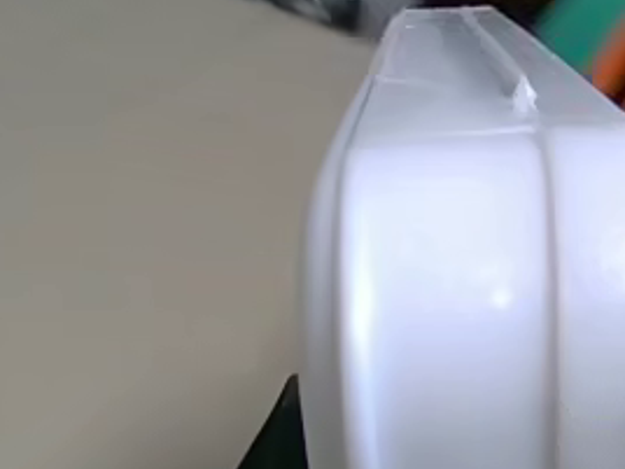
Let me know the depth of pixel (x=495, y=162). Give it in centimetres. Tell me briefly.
Close to 6.7 cm.
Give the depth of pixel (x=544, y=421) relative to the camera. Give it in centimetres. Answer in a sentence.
Pixel (x=544, y=421) sits about 6.2 cm away.
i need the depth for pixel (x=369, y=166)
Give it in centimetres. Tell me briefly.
About 6.8 cm.
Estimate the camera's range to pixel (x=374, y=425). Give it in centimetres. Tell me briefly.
About 6.3 cm.
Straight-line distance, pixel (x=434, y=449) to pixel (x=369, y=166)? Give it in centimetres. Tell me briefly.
About 2.1 cm apart.
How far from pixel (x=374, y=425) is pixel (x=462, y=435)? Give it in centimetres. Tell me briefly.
Looks like 0.6 cm.
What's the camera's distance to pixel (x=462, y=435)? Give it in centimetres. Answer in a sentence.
It's 6.3 cm away.
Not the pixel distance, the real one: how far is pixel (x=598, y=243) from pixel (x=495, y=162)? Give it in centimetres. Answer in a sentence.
I get 1.0 cm.
